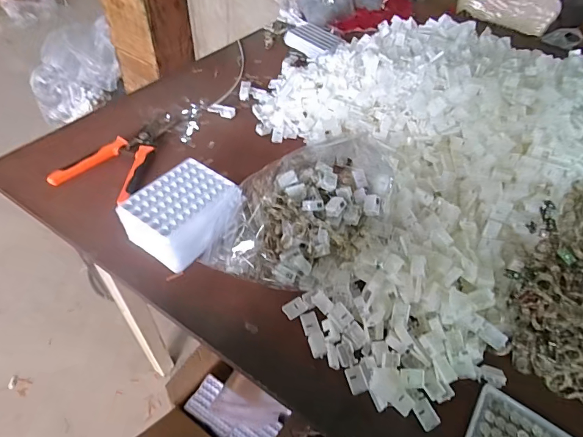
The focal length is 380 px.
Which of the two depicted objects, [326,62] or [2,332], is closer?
[326,62]

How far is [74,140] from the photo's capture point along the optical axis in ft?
2.147

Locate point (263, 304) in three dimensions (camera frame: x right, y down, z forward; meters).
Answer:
(-0.034, 0.108, 0.478)

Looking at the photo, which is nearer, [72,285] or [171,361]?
[171,361]

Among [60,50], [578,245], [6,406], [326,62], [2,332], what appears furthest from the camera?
[60,50]

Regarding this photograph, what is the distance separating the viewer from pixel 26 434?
993 mm

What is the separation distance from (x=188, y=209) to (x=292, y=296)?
0.171m

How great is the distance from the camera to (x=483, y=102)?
1.696 ft

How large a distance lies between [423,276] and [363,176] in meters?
0.191

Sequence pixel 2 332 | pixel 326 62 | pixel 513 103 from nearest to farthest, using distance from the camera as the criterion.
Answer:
pixel 513 103
pixel 326 62
pixel 2 332

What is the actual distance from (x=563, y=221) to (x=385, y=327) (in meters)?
0.251

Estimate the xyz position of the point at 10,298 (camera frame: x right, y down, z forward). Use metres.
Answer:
(-0.889, 0.253, 1.256)

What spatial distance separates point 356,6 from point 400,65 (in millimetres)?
613

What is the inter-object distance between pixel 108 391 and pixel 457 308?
988 millimetres

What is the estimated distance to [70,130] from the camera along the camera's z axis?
66.4cm

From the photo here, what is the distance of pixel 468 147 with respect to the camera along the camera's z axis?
53.6 cm

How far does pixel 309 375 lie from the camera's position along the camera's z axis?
1.397 ft

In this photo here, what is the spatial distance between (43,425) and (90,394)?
121 millimetres

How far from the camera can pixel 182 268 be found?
49.7 centimetres

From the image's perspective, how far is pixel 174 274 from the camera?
1.630 feet

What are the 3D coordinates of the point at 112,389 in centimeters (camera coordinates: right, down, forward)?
(-47.6, 45.8, 104.4)

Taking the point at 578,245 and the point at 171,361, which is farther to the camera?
the point at 171,361

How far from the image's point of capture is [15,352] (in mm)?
1132
